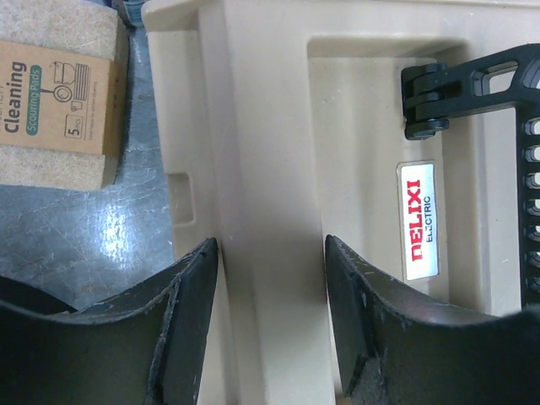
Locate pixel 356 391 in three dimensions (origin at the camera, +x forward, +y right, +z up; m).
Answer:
(0.092, 0.023, -0.053)

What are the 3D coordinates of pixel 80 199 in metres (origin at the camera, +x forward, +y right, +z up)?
(0.306, -0.181, 0.004)

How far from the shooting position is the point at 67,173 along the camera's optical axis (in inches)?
10.09

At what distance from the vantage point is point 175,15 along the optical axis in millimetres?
132

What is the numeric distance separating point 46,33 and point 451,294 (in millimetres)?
329

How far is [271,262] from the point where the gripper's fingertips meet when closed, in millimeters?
18

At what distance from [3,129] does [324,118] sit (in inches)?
9.55

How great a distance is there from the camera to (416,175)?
0.549ft

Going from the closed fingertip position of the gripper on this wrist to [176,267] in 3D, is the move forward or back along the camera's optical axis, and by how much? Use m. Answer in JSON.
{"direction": "back", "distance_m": 0.041}

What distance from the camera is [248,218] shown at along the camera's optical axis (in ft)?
0.421

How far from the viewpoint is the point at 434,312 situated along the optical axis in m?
0.068

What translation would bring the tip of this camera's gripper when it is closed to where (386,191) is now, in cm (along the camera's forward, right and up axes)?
(1.4, 5.7, 2.6)

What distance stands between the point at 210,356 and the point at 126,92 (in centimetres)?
26.2

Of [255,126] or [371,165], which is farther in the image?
[371,165]

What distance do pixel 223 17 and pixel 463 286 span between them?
0.556ft

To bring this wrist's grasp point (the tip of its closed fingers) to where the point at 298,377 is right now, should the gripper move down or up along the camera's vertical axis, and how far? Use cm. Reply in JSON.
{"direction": "down", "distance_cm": 5.3}

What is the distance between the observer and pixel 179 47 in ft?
0.470

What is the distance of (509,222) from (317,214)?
0.105 meters

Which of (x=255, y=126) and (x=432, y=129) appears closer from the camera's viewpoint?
(x=255, y=126)

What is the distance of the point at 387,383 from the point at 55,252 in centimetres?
32.6

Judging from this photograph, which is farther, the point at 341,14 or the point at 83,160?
the point at 83,160

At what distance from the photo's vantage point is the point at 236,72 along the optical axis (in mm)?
123

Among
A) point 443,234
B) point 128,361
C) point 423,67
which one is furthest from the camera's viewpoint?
point 443,234

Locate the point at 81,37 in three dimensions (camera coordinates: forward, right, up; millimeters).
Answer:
(254, -150, 129)

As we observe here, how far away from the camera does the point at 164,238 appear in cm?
32.8

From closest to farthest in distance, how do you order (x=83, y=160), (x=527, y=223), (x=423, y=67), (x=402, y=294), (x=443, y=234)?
(x=402, y=294), (x=527, y=223), (x=423, y=67), (x=443, y=234), (x=83, y=160)

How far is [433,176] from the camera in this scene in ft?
0.558
